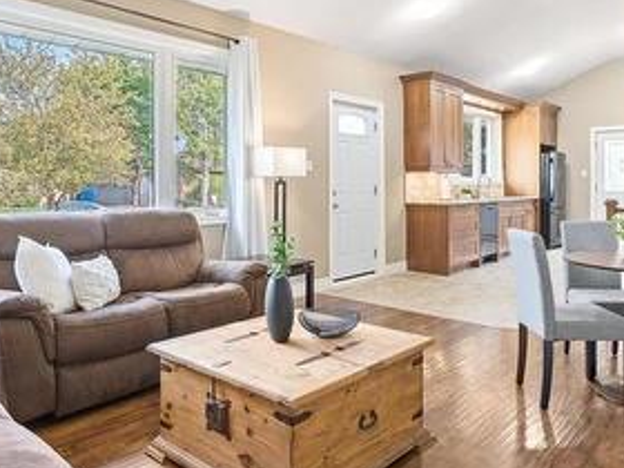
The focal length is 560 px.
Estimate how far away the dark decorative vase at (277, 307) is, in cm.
233.8
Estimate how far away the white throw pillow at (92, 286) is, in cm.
315.0
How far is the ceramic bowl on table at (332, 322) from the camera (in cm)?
244.1
